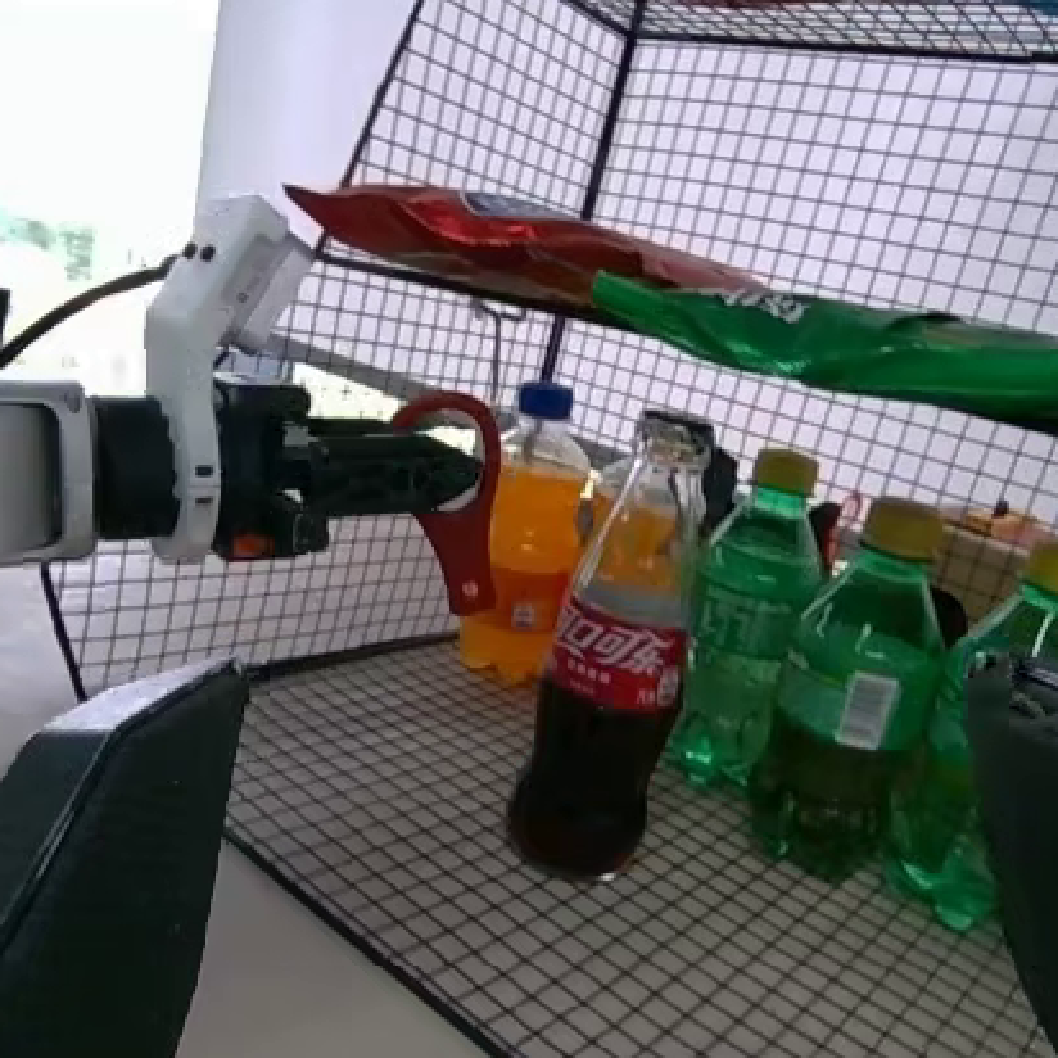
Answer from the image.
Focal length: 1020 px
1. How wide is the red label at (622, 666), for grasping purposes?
About 3.1 cm, judging by the image.
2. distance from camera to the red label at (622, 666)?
Somewhere near 35.7 cm.
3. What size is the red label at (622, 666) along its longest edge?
4.8 cm, roughly.
